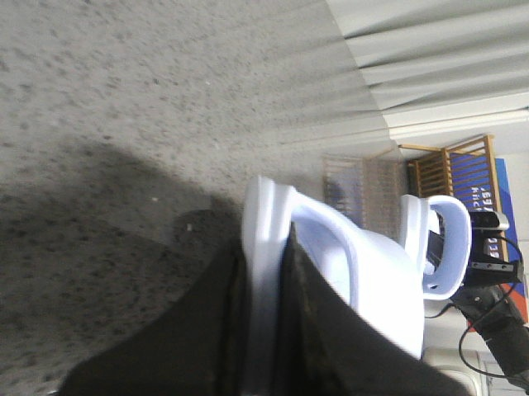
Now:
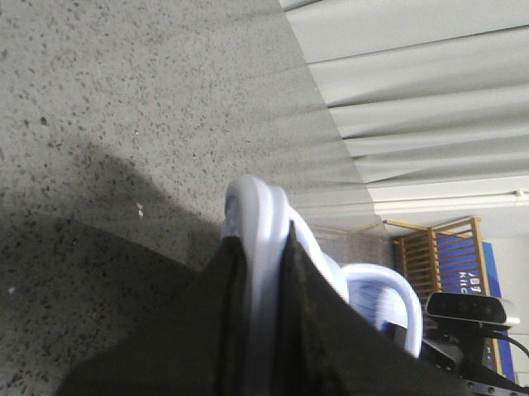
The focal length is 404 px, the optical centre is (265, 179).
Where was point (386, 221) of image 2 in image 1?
[401, 145]
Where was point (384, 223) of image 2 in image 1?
[399, 147]
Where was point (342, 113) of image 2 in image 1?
[358, 43]
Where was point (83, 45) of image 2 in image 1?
[163, 21]
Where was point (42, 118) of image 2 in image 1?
[149, 83]
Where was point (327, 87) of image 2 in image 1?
[344, 18]
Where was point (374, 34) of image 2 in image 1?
out of view
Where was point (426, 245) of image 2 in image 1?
[439, 165]
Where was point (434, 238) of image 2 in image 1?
[448, 158]
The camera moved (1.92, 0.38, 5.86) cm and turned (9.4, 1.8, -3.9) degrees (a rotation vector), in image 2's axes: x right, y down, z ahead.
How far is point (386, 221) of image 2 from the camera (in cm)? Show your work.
Same point in image 1: (401, 145)
Lens distortion: small
With the camera's turn undone = (401, 145) rotated by (-9.4, -1.8, 3.9) degrees = (387, 220)
Parallax in x = 387 - 386 = 1 px, too small to triangulate
Depth by eye ≈ 120.9 cm
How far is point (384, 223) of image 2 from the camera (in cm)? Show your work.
Same point in image 1: (399, 147)
Lens distortion: small
With the camera's turn undone = (399, 147) rotated by (-9.4, -1.8, 3.9) degrees = (385, 222)
Parallax in x = 385 - 384 = 1 px, too small to triangulate
Depth by eye ≈ 122.6 cm
